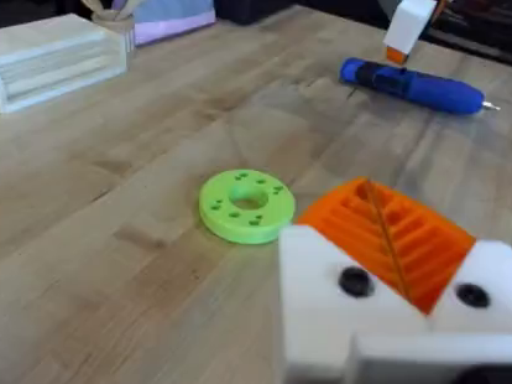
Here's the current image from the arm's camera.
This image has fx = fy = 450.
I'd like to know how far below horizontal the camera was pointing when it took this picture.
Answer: 38°
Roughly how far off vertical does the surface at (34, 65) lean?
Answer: 20°
